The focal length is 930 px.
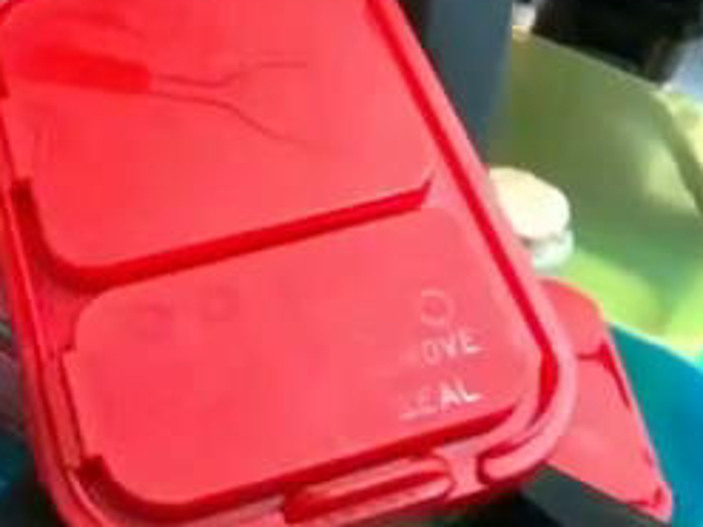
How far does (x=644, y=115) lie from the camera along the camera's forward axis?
1.117 feet

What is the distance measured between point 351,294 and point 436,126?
0.02m

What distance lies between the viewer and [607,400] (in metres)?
0.19

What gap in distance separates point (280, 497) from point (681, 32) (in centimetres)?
32.3

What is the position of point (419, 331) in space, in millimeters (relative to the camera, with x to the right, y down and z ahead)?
(5, 6, 76)

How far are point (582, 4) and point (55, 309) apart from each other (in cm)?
32.3

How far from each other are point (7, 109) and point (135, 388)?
0.098ft

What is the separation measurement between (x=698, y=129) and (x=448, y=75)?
250mm

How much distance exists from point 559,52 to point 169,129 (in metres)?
0.29

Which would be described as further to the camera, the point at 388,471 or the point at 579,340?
the point at 579,340

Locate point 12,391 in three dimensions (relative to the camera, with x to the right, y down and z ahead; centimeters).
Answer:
(-8.1, 3.1, 20.9)

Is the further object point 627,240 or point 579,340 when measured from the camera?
point 627,240

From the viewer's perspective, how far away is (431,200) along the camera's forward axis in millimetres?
82

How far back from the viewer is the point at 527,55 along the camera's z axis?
35.7 cm

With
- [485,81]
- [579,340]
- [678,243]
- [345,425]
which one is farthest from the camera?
[678,243]

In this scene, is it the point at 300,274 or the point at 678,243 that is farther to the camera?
the point at 678,243

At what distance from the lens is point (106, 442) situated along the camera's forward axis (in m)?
0.07

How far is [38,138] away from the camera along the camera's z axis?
0.262ft

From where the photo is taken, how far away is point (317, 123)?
0.274 ft

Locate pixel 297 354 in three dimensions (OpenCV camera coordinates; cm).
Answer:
(-0.5, 0.7, 7.4)

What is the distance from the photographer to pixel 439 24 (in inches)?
4.02

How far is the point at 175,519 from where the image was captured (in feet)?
0.23

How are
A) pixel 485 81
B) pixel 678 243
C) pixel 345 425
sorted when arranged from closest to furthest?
pixel 345 425 → pixel 485 81 → pixel 678 243
